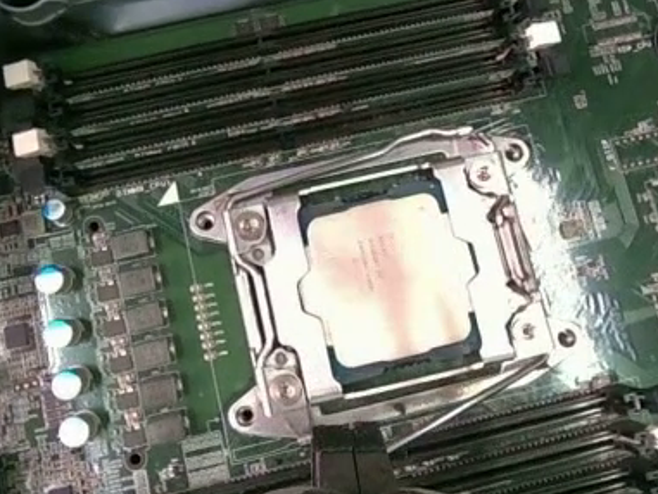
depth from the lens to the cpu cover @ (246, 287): 19.4 centimetres
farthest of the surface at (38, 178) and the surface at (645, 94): The surface at (645, 94)
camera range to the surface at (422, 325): 19.3 centimetres
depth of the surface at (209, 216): 20.0 centimetres
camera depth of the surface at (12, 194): 19.7 centimetres
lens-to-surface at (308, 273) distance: 19.3 centimetres
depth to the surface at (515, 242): 19.9 centimetres
